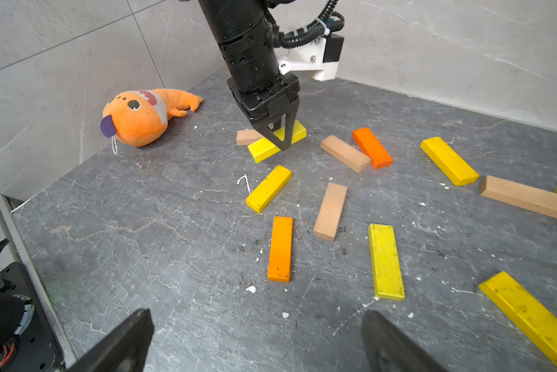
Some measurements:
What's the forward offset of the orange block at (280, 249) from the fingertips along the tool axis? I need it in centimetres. The orange block at (280, 249) is 17.7 centimetres ahead.
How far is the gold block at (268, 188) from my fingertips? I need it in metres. Around 0.277 metres, I'd say.
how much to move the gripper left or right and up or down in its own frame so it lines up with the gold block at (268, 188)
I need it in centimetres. The gripper should go 1.1 centimetres right and 6.6 centimetres down.
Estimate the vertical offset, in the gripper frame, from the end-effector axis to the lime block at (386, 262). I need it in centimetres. For the arm to point straight at the lime block at (386, 262), its up/down shift in the gripper frame is 10.6 centimetres down.
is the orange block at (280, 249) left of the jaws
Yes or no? no
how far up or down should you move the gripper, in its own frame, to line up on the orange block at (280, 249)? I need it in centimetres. Move the gripper 11.0 centimetres down.
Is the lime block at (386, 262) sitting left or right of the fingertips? Right, no doubt.
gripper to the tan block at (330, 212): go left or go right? I'm going with right.
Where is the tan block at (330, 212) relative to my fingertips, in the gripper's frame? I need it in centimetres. The TCP reaches the tan block at (330, 212) after a tool-frame translation of 10.2 centimetres right, 7.9 centimetres down and 21.9 centimetres forward.
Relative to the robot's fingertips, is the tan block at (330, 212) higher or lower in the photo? The tan block at (330, 212) is higher in the photo.
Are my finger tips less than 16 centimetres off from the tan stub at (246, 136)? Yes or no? no
